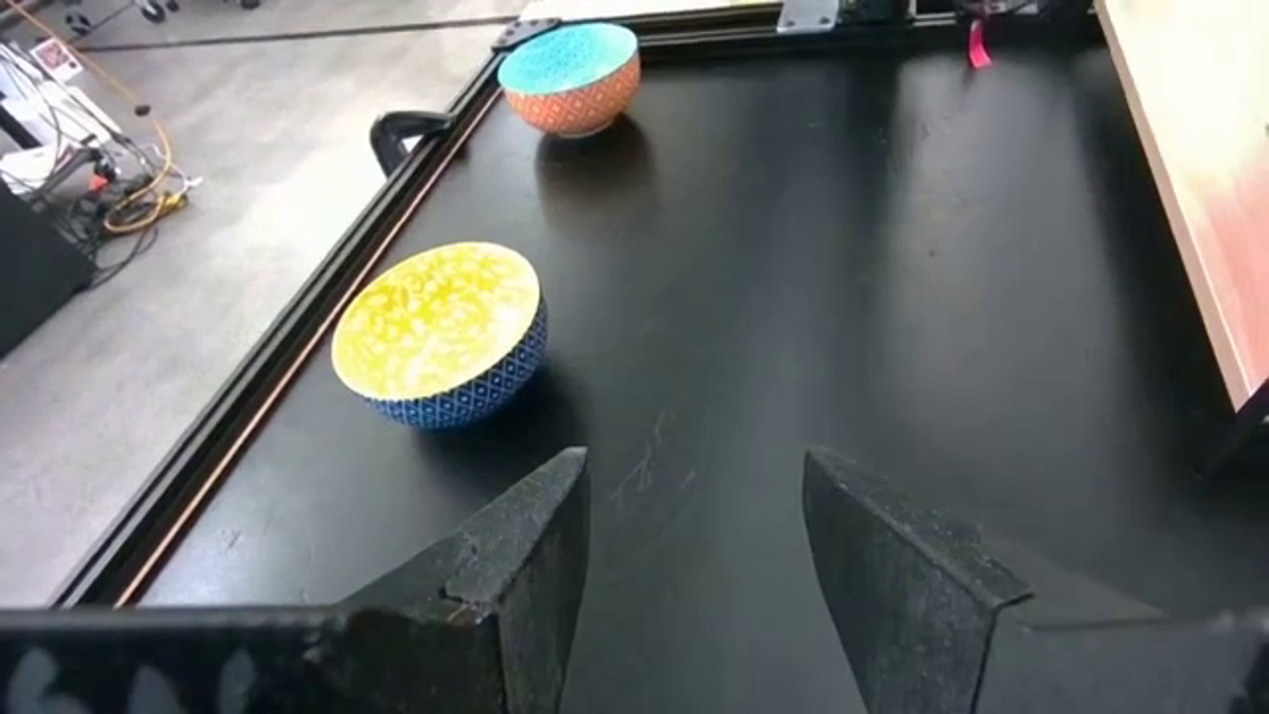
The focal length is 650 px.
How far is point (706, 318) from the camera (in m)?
0.39
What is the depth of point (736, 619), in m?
0.28
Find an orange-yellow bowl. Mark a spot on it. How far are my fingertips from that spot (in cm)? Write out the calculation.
Where the fingertips would meet: pixel (699, 476), depth: about 11.0 cm
Orange-yellow bowl: pixel (439, 330), depth: about 40.9 cm
Forward = object depth - fingertip depth = 40.9 - 11.0 = 29.9 cm
Right of the fingertips: about -13.8 cm
Down from the fingertips: about -4.1 cm
Total distance = sqrt(forward^2 + right^2 + down^2) = sqrt(29.9^2 + (-13.8)^2 + (-4.1)^2) = 33.2 cm
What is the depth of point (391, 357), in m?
0.39
